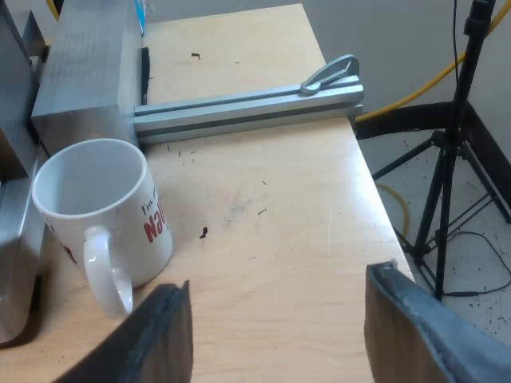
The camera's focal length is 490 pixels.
**If this photo were turned upside down, which would then appear higher in it: the white mug or the handle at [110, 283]?
(A) the handle (B) the white mug**
A

**Sweeping your eyes across from the left edge, would the handle be seen before or after the midpoint?
(A) after (B) before**
B

